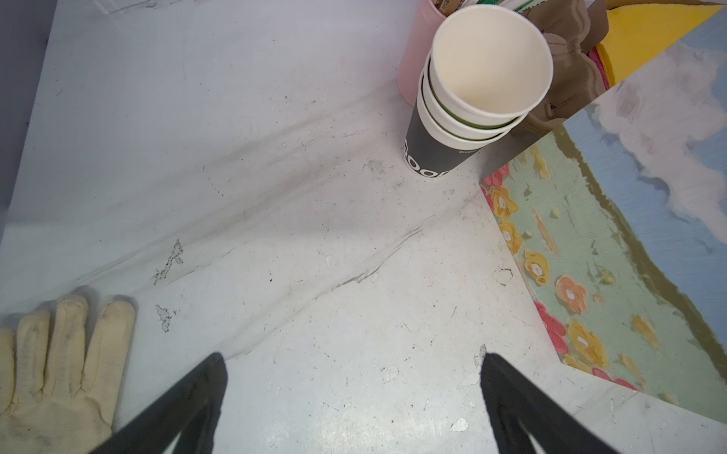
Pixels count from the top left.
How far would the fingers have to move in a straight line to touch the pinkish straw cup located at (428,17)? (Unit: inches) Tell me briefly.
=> 10.9in from the fingertips.
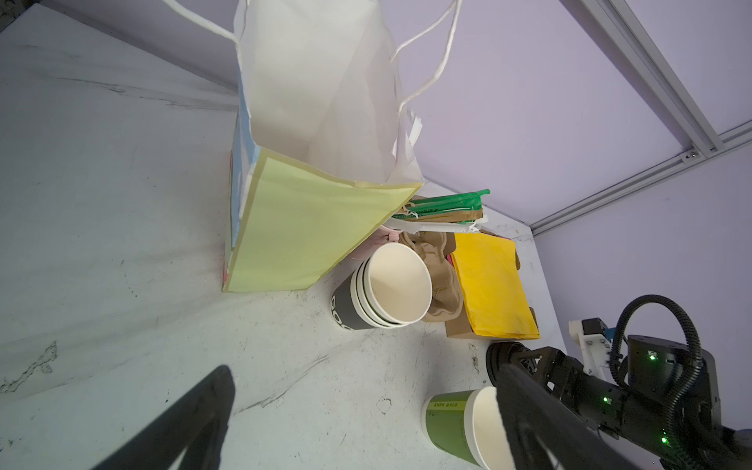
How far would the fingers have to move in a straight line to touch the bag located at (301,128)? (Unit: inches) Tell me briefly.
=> 14.9in from the fingertips.
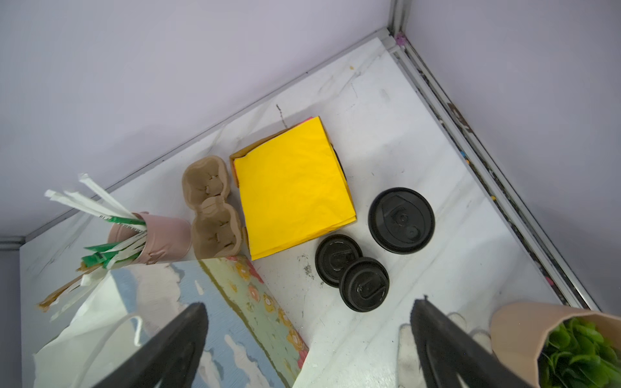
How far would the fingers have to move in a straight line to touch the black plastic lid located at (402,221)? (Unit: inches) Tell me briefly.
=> 9.4in from the fingertips.
